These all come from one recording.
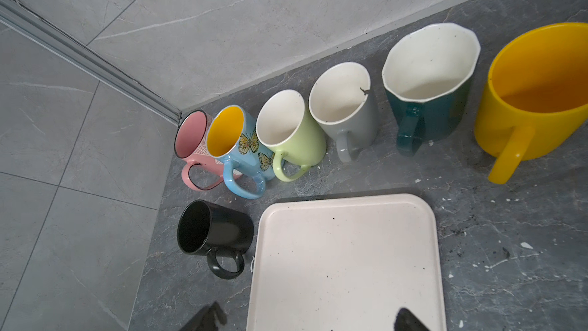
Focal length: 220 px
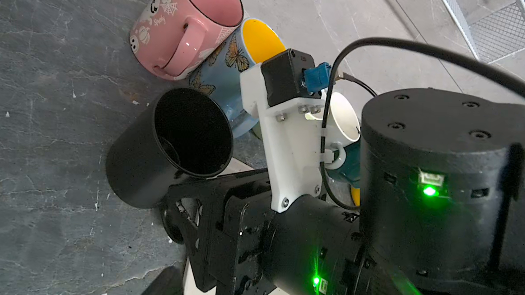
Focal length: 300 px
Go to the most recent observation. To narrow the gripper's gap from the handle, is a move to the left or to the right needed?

left

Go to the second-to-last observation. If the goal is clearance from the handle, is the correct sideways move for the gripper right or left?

left

